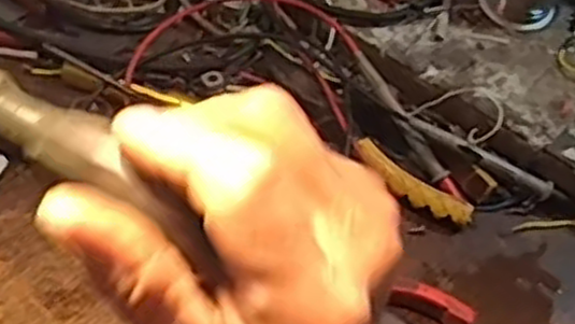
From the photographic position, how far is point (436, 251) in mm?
479

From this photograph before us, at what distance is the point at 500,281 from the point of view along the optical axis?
0.471 metres

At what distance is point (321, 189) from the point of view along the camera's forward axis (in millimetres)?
227

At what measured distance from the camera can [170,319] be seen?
0.228 meters

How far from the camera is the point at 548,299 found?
0.466 metres

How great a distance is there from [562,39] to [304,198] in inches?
15.83

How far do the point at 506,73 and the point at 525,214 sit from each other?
0.097m

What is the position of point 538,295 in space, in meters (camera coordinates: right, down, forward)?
(0.143, 0.076, 0.467)

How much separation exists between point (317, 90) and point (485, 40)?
128 millimetres

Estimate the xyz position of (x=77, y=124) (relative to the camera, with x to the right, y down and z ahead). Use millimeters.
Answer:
(-59, -11, 235)

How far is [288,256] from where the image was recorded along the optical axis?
0.680 ft

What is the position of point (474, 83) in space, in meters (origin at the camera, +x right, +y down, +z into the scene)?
(0.119, -0.050, 0.524)

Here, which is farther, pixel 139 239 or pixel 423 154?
pixel 423 154

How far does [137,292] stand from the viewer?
0.724 ft

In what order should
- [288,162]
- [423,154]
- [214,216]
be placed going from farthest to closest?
[423,154] > [288,162] > [214,216]

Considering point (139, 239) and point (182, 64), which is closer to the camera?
point (139, 239)

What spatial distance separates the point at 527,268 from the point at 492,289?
0.088 feet

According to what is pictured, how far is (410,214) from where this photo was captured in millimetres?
491

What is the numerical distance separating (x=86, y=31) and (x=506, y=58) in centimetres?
27.8

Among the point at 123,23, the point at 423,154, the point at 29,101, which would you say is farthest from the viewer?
the point at 123,23

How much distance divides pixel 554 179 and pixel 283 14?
211 millimetres

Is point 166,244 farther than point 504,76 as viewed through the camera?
No

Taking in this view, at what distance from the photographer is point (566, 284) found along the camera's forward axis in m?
0.474
